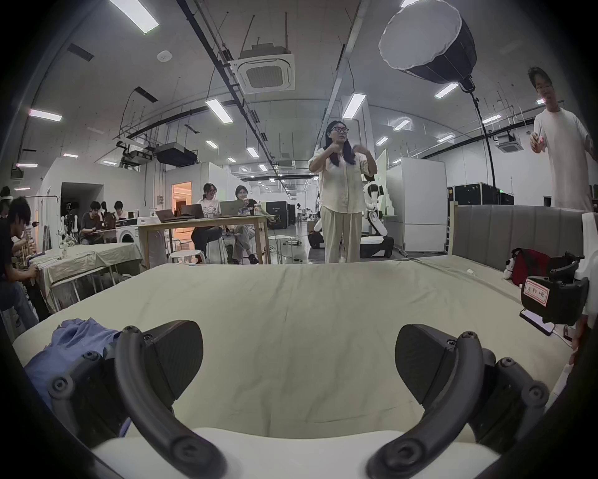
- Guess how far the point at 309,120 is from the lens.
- 5.78 metres.
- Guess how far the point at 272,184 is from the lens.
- 7.87 metres.
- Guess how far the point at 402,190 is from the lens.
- 2.74 metres.
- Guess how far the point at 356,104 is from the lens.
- 3.25 metres.
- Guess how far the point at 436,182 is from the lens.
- 2.50 metres.
